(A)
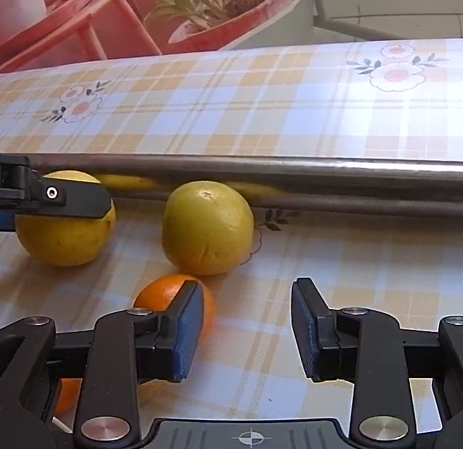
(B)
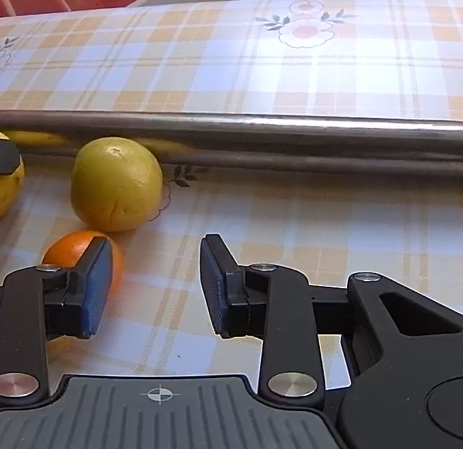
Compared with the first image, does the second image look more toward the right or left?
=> Right.
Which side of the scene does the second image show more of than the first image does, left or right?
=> Right.
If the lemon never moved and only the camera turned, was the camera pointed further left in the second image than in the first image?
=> No.
